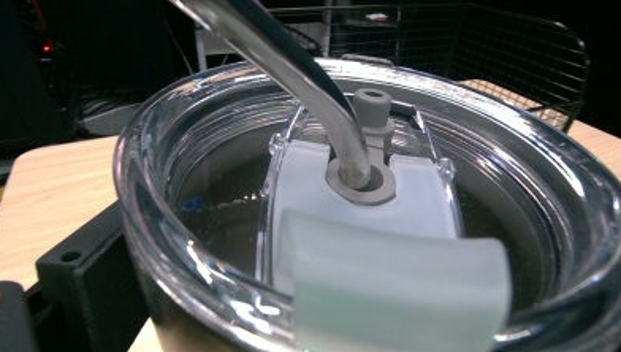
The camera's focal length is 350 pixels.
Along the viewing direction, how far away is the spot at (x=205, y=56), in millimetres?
1992 millimetres.

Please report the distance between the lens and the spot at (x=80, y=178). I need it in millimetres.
388 millimetres.

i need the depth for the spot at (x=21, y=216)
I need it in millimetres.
334 millimetres.

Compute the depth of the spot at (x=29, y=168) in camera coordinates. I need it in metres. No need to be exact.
0.40 metres.

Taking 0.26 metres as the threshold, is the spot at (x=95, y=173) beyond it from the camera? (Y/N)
Y.

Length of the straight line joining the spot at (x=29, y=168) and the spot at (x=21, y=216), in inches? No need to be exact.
4 inches.

